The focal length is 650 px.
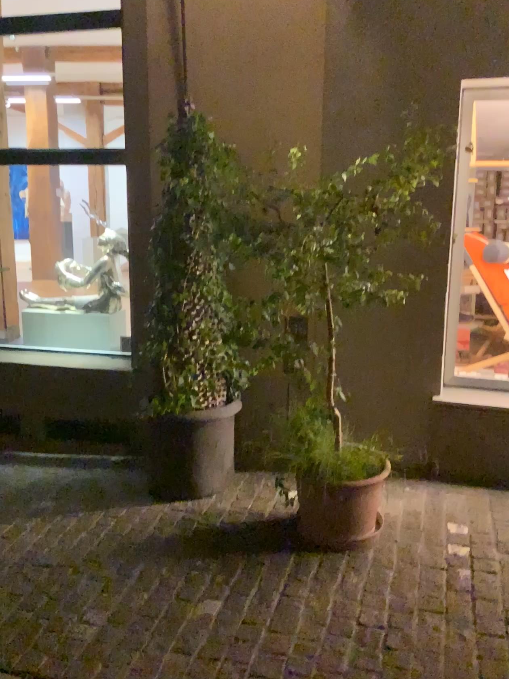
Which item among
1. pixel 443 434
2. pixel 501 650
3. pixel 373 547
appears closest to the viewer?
pixel 501 650

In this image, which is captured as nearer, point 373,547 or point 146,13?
point 373,547

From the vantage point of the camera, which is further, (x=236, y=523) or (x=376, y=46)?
(x=376, y=46)

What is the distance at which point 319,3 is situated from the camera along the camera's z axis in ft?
11.8

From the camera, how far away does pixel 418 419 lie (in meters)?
3.85

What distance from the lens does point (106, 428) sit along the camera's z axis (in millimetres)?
4521

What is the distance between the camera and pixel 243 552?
3.05 meters

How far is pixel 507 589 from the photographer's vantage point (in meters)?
2.72

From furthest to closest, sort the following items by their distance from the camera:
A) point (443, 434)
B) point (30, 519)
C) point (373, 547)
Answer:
1. point (443, 434)
2. point (30, 519)
3. point (373, 547)

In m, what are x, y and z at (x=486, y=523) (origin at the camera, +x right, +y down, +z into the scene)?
(1.15, 0.91, 3.24)

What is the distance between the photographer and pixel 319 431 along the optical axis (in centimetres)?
298

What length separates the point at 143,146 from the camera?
3.99 m

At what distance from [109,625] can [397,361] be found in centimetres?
216

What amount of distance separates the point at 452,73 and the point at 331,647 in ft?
9.46

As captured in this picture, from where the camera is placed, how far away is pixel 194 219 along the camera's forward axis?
11.1ft

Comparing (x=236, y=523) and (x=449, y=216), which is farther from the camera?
(x=449, y=216)

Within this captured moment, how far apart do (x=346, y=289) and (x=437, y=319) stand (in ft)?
4.61

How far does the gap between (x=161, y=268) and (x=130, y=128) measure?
1100 millimetres

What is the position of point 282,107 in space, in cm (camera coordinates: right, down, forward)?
(16, -135, 374)

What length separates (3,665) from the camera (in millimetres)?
2360

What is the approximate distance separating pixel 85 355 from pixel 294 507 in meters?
2.08

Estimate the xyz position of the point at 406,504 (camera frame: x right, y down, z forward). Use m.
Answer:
(0.80, 0.87, 3.42)

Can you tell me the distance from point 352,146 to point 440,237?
2.35ft
